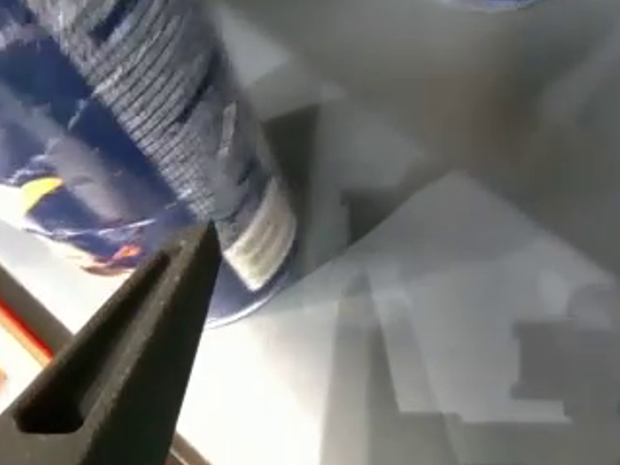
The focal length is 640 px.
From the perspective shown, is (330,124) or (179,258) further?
(330,124)

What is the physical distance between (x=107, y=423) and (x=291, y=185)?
16.0 centimetres

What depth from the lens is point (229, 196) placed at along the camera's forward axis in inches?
6.50

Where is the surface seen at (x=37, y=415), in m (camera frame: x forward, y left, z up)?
(0.083, 0.033, -0.022)

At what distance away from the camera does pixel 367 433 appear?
0.191m

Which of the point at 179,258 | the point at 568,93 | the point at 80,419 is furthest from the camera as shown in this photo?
the point at 568,93

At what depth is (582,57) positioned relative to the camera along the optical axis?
24.0 centimetres

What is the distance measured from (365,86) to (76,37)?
6.10 inches

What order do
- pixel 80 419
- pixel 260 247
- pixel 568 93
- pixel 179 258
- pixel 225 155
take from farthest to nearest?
pixel 568 93
pixel 260 247
pixel 225 155
pixel 179 258
pixel 80 419

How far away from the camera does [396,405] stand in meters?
0.193

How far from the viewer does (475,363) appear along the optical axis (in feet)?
0.638

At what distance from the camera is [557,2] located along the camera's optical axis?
253 millimetres

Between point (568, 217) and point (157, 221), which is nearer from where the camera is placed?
point (157, 221)

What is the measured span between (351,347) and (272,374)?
0.026 m

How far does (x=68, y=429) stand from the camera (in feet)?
0.278

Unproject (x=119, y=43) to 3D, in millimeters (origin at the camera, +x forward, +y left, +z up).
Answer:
(113, 31, 31)

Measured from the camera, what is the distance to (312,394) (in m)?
0.199

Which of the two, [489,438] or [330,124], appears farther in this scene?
[330,124]

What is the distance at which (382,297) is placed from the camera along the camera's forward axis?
8.24 inches

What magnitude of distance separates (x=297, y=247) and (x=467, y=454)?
0.089 metres

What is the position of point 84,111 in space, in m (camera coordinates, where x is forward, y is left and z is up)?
(0.120, 0.038, 0.021)

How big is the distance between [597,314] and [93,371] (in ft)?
0.529

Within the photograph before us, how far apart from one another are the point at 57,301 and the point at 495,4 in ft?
0.651
